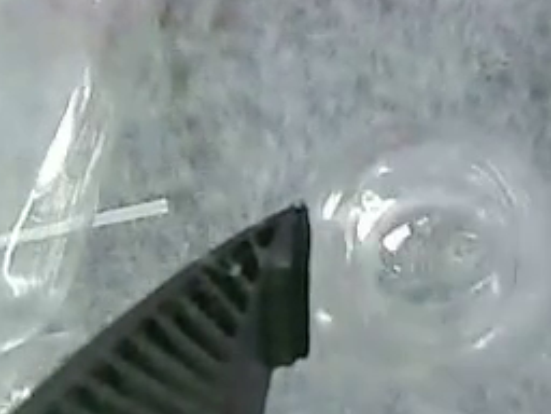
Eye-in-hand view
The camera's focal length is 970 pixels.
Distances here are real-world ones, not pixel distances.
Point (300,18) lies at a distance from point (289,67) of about 0.5 inches.
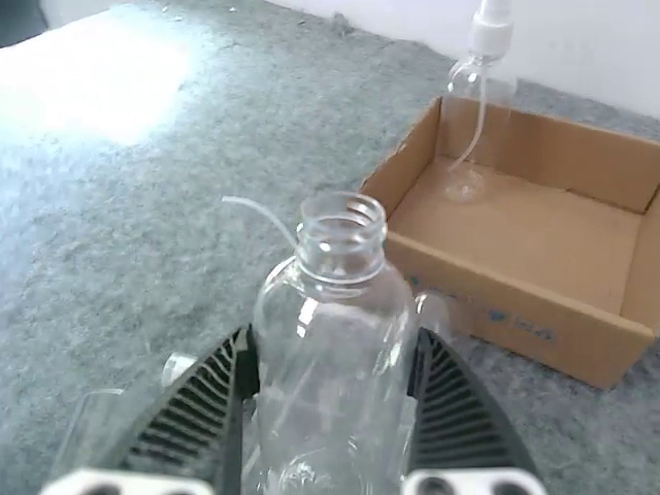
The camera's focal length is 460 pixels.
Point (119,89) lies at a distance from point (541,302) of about 19.0 inches.
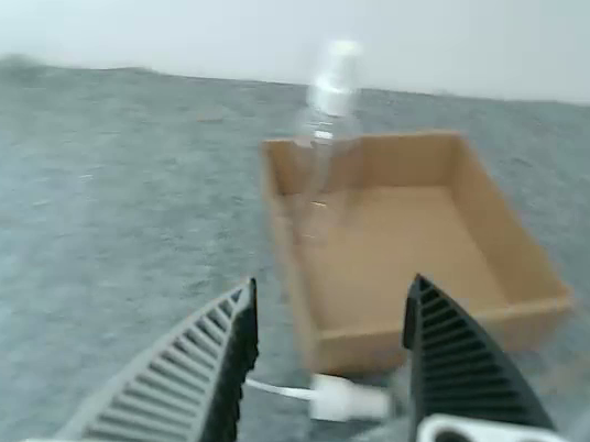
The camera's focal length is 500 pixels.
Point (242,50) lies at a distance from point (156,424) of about 21.4 inches.
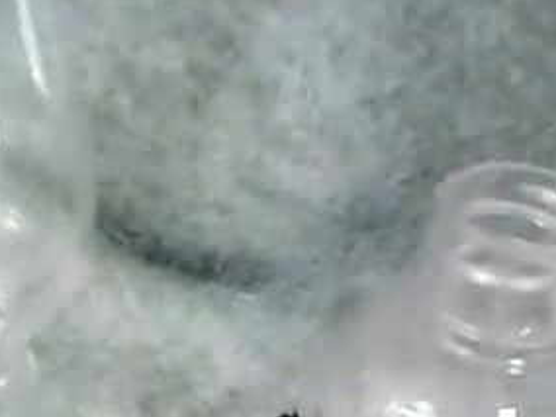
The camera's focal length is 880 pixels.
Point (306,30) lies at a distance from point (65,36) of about 1.1 inches.
